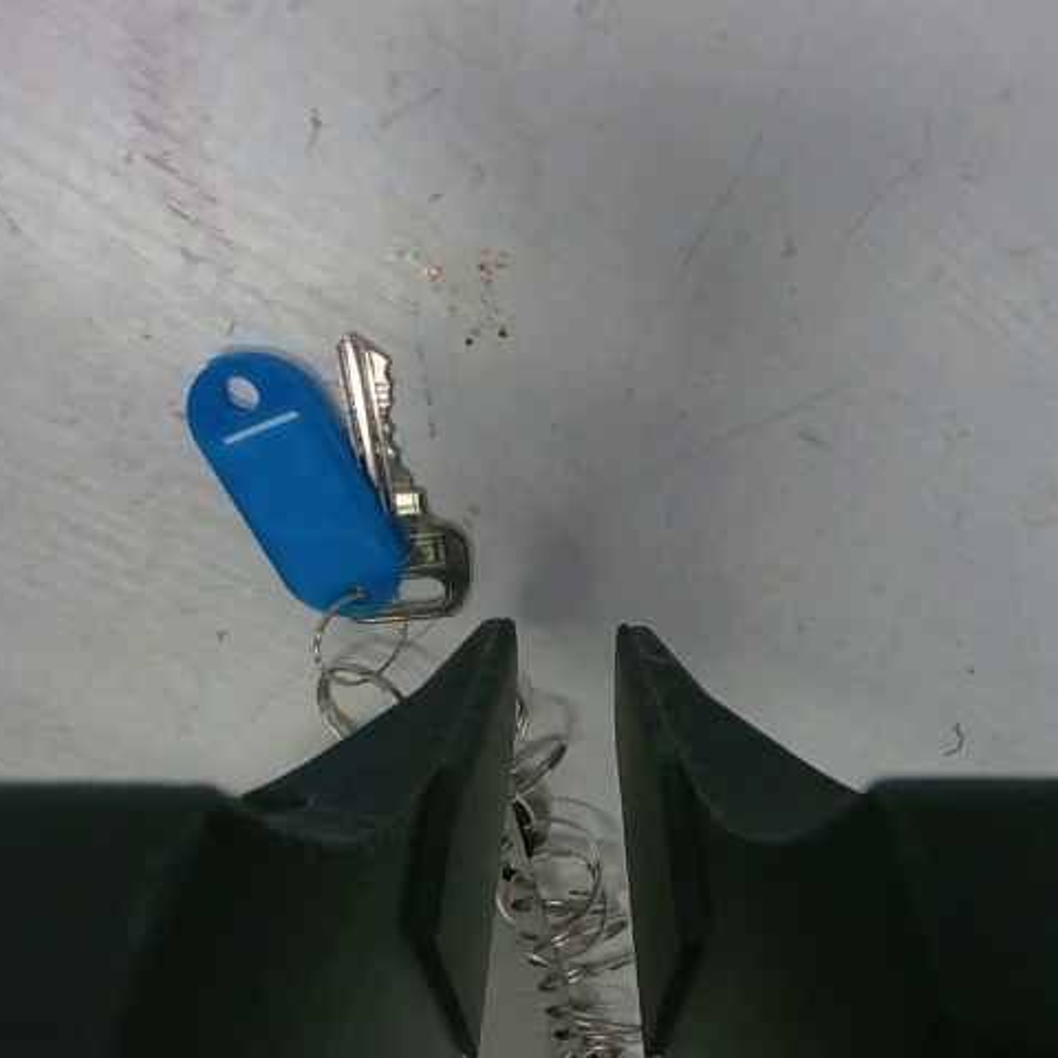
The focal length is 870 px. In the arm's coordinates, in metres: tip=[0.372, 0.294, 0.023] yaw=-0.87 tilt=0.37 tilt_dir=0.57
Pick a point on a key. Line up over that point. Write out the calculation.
Key: pixel (437, 556)
Spot straight below the gripper: (562, 595)
Error right in the image ≈ -0.021 m
Error up in the image ≈ 0.010 m
Image right, in the arm's axes = (cos(yaw), sin(yaw)) = (cos(-0.87), sin(-0.87)) = (0.645, -0.764)
Image up, in the arm's axes = (-sin(yaw), cos(yaw)) = (0.764, 0.645)
Move = error right · image right + error up · image up = -0.021 · (0.645, -0.764) + 0.010 · (0.764, 0.645) = (-0.006, 0.022) m
Goal = tip + move = (0.372, 0.294) + (-0.006, 0.022) = (0.366, 0.316) m
Length of the move = √((-0.006)² + 0.022²) = 0.023 m
Already lined up (within 0.02 m)? 0.023 ≥ 0.02, so no
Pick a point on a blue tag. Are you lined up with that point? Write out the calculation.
Blue tag: pixel (265, 424)
Spot straight below the gripper: (562, 595)
Error right in the image ≈ -0.046 m
Error up in the image ≈ 0.037 m
Image right, in the arm's axes = (cos(yaw), sin(yaw)) = (cos(-0.87), sin(-0.87)) = (0.645, -0.764)
Image up, in the arm's axes = (-sin(yaw), cos(yaw)) = (0.764, 0.645)
Move = error right · image right + error up · image up = -0.046 · (0.645, -0.764) + 0.037 · (0.764, 0.645) = (-0.001, 0.059) m
Goal = tip + move = (0.372, 0.294) + (-0.001, 0.059) = (0.371, 0.353) m
Length of the move = √((-0.001)² + 0.059²) = 0.059 m
Lined up (within 0.02 m)? 0.059 ≥ 0.02, so no
